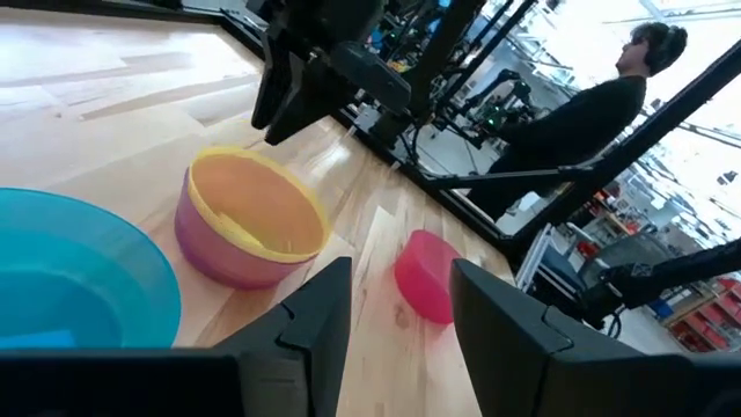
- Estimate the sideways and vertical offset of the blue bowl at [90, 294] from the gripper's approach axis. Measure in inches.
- Go 6.7 in left and 2.4 in down.
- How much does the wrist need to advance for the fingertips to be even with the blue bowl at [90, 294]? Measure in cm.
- 8.5 cm ahead.
